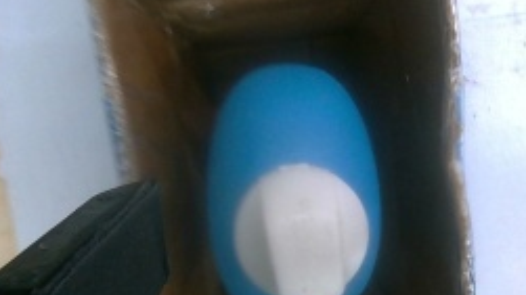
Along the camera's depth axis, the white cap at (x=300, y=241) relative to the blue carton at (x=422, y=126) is closer.
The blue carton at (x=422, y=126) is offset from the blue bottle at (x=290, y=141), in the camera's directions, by 0.04 m right, 0.01 m up and 0.03 m forward.
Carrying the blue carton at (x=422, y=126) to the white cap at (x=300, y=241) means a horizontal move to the left in the frame.
